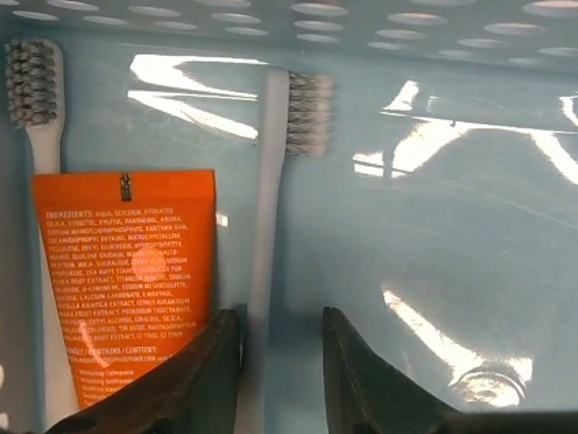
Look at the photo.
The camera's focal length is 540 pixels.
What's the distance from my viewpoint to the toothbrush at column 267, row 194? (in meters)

0.139 meters

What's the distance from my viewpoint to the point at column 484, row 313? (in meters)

0.148 meters

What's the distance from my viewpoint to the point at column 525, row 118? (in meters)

0.135 meters

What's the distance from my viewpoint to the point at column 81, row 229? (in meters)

0.136 meters

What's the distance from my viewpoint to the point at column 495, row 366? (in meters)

0.151 meters

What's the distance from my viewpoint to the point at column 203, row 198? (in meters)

0.138 meters

